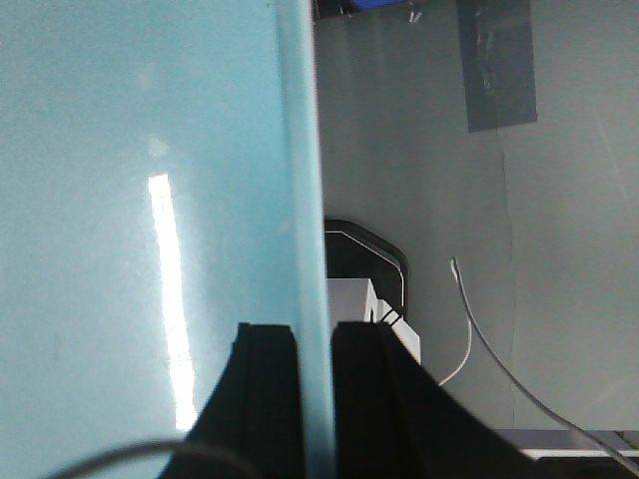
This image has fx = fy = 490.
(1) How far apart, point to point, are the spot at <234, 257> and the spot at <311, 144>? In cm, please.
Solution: 8.3 centimeters.
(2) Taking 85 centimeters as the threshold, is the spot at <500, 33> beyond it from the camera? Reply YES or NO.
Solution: YES.
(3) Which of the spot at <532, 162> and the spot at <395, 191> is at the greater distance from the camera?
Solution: The spot at <395, 191>.
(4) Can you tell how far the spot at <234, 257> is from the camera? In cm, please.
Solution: 17.9 centimeters.
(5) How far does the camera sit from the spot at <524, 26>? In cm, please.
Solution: 106.8 centimeters.
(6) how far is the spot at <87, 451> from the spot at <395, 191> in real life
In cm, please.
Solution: 122.8 centimeters.
